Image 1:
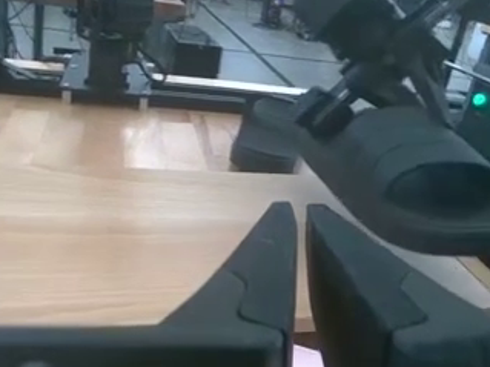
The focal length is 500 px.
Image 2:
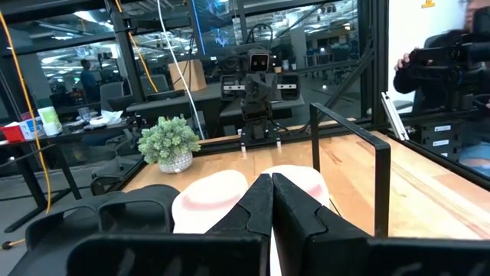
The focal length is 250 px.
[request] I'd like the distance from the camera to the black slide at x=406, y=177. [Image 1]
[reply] 35.5 cm.
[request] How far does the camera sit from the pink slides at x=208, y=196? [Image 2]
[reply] 32.8 cm.
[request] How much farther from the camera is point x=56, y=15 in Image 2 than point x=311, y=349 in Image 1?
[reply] 283.4 cm.
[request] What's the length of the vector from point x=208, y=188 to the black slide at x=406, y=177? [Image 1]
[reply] 16.7 cm.
